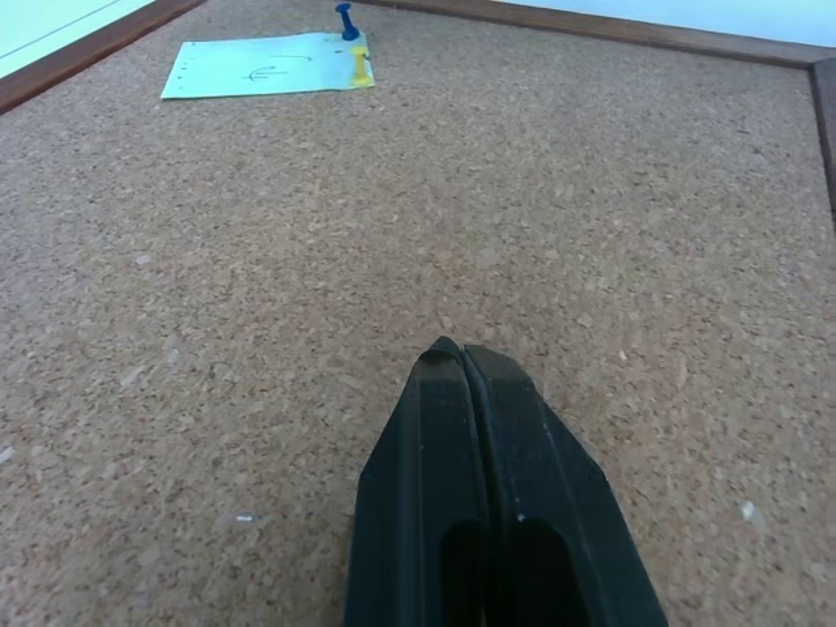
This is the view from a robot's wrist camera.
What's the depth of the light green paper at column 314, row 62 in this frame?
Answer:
20.0 cm
